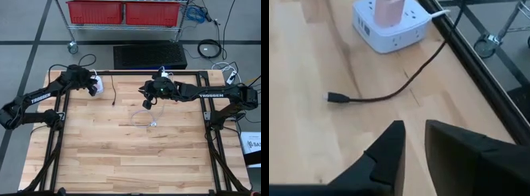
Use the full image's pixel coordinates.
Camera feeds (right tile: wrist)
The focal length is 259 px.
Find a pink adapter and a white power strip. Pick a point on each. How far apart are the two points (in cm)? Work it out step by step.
Pink adapter: at (388, 9), depth ≈ 37.6 cm
White power strip: at (392, 29), depth ≈ 39.4 cm
Offset in the image plane ≈ 2.4 cm
Depth offset = 39.4 − 37.6 = 1.8 cm
Total distance = √(offset in the image plane² + depth offset²) = √(2.4² + 1.8²) = 3.0 cm
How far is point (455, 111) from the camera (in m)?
0.37
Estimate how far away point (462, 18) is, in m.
1.80
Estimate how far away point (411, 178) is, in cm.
29.8
